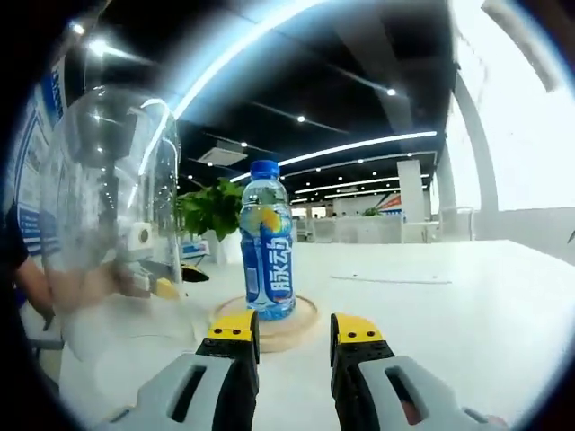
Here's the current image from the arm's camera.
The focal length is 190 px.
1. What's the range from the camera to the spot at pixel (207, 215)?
2.0 ft
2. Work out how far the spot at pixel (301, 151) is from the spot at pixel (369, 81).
7.8 ft
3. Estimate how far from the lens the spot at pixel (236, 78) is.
6.6 ft
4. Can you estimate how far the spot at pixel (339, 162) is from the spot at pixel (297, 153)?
3.8 ft
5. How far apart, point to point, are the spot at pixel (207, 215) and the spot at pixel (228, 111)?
9.6 ft
